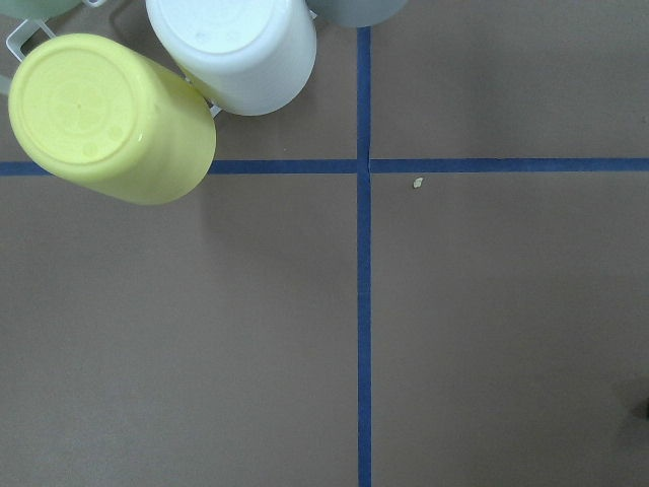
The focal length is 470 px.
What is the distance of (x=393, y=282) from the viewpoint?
0.346 meters

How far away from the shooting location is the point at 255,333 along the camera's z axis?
0.346 m

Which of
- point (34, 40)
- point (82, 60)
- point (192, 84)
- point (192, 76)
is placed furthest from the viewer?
point (34, 40)

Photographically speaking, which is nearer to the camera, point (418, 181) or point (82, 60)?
point (82, 60)

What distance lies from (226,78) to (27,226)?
0.751ft

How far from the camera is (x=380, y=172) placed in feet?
1.113

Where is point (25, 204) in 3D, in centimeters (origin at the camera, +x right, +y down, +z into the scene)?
(-21.3, -3.0, 33.6)

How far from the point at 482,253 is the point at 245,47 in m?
0.233

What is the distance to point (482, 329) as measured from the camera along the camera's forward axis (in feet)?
1.147

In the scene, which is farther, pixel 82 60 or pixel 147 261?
pixel 147 261

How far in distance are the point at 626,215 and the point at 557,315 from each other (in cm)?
8.9

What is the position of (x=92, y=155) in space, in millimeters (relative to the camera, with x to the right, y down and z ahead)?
(-90, -35, 182)

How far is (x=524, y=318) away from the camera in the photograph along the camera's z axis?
350 millimetres

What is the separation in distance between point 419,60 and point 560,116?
11.0 cm

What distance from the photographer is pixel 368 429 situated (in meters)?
0.353

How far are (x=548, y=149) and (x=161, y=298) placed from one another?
0.300m

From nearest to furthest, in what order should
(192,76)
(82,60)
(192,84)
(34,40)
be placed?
(82,60)
(192,76)
(192,84)
(34,40)

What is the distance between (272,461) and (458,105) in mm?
296

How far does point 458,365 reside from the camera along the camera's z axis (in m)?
0.351

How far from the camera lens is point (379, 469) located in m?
0.356

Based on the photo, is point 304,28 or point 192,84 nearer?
point 304,28

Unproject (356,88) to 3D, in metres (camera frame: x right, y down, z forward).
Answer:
(0.022, -0.112, 0.335)

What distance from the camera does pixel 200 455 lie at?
1.156 feet
